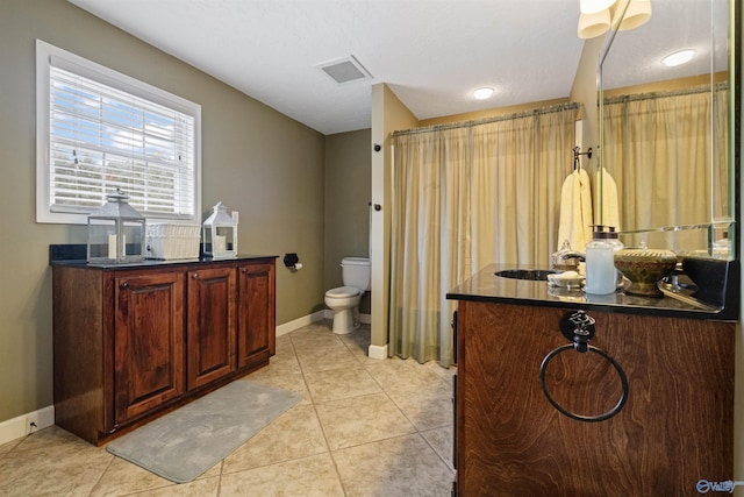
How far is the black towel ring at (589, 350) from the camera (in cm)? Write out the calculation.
Endpoints: (539, 382), (629, 382)
Real span ≈ 21.7 cm
Span in pixels = 629 - 539 = 90 px
Focal length ≈ 320 px
Depth = focal length × real span / span in pixels = 320 × 21.7 / 90 = 77.2 cm
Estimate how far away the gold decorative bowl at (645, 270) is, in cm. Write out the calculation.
Endpoints: (614, 263), (677, 263)
Real span ≈ 17.7 cm
Span in pixels = 677 - 614 = 63 px
Depth = focal length × real span / span in pixels = 320 × 17.7 / 63 = 89.9 cm
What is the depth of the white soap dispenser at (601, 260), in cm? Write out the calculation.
Endpoints: (607, 225), (598, 295)
Real span ≈ 20.1 cm
Span in pixels = √((607 - 598)² + (295 - 225)²) = 71 px
Depth = focal length × real span / span in pixels = 320 × 20.1 / 71 = 90.6 cm
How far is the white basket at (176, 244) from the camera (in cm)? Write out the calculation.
Endpoints: (145, 241), (200, 241)
Real span ≈ 35.4 cm
Span in pixels = 200 - 145 = 55 px
Depth = focal length × real span / span in pixels = 320 × 35.4 / 55 = 206.0 cm
